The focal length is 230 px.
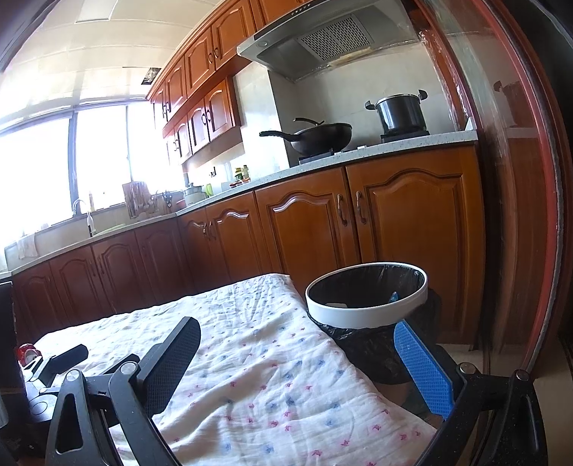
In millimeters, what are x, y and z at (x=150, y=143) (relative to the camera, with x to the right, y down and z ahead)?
(-1416, -956, 2014)

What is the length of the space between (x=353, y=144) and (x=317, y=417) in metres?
1.383

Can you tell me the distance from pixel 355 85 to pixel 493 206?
3.486ft

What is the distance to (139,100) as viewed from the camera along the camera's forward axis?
6.150 ft

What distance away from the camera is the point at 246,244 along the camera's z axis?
47.82 inches

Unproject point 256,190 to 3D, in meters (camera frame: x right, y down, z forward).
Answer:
(-0.142, -0.202, 1.082)

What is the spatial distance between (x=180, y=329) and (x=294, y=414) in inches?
6.38

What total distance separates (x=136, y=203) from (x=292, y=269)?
5.082ft

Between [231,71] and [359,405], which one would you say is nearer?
[359,405]

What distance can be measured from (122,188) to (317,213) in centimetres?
176.2

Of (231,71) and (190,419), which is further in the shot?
(231,71)

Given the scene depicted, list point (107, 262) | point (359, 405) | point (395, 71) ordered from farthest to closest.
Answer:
point (107, 262), point (395, 71), point (359, 405)

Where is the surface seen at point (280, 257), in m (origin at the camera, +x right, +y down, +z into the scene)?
(-0.027, 0.116, 1.087)

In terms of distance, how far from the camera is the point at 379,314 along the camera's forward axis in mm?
264

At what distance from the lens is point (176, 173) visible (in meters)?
2.204

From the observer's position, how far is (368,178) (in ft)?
2.434

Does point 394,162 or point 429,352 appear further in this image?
point 394,162

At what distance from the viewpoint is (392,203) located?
71.5cm

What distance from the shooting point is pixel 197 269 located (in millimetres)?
1647

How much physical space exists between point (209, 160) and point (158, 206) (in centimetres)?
64.7

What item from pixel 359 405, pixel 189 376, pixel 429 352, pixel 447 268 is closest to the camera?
pixel 429 352

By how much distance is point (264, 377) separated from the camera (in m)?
0.230

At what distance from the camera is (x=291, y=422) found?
160mm
